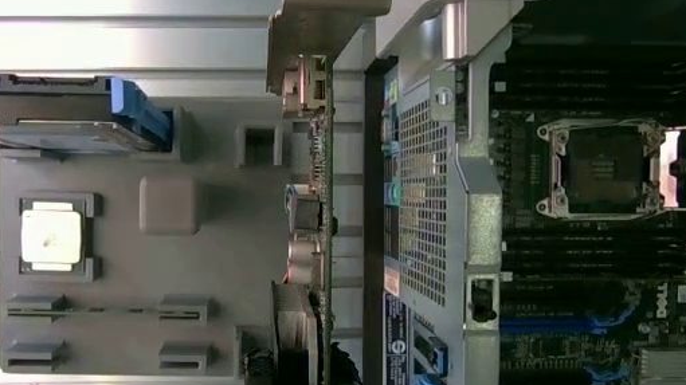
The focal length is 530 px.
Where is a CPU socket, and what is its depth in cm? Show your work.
Pixel: (606, 167)
Edges: (551, 169), (659, 169)
Size in the image = 659 − 551 = 108 px
Physical size ≈ 8.2 cm
Depth = focal length × physical size ÷ size in the image = 530 × 8.2 ÷ 108 = 40.2 cm
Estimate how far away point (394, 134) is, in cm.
36.3
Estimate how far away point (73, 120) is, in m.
0.246
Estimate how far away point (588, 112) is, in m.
0.390
